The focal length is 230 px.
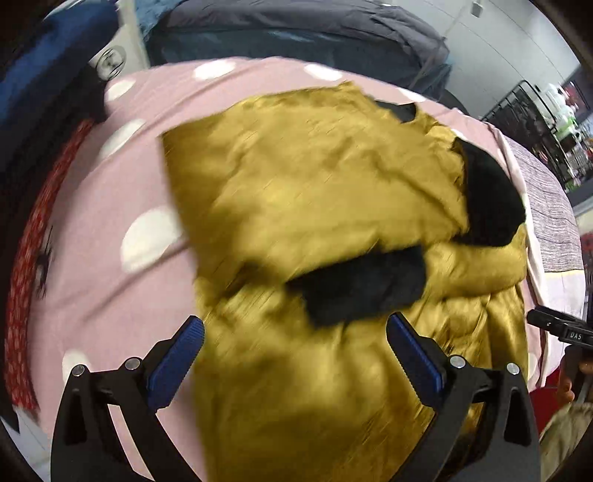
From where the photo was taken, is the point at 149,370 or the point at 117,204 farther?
the point at 117,204

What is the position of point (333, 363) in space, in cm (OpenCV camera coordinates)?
(2.9, 8.4, 15.3)

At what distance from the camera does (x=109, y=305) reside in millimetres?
190

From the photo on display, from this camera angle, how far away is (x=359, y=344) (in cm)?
16.1

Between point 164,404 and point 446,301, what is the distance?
0.239m

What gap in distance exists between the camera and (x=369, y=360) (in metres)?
0.157

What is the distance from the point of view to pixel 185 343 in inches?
3.48

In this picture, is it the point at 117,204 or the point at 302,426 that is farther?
the point at 117,204

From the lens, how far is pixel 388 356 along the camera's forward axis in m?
0.160

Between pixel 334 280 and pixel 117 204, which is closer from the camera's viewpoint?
pixel 334 280

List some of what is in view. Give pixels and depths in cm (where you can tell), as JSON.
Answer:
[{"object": "mustard-yellow jacket", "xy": [315, 193]}, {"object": "black cuff", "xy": [363, 289], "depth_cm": 16.7}, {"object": "dark blue duvet", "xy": [296, 33]}, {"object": "black fur collar", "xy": [489, 200]}]

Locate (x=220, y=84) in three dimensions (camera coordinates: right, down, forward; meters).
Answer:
(-0.113, -0.250, 0.264)

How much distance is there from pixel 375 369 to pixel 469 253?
16.4 centimetres

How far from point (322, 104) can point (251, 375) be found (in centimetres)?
28.2

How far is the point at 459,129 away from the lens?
1.066 ft

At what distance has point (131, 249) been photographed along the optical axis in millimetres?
212

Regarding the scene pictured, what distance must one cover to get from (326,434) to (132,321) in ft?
0.720

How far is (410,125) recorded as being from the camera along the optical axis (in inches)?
9.75
